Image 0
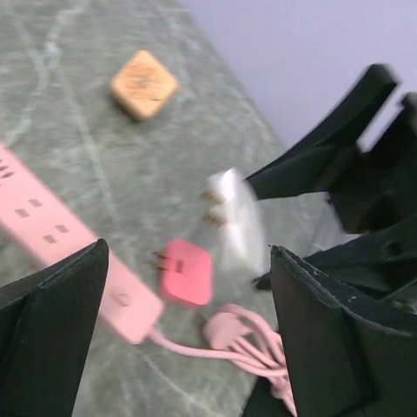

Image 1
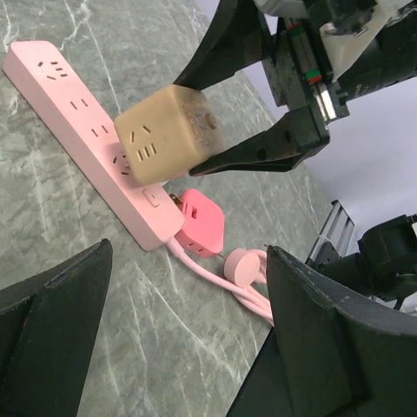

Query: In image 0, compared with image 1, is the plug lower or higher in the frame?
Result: lower
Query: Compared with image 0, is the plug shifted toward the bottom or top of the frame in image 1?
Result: top
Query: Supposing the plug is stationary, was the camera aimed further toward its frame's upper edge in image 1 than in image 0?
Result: no
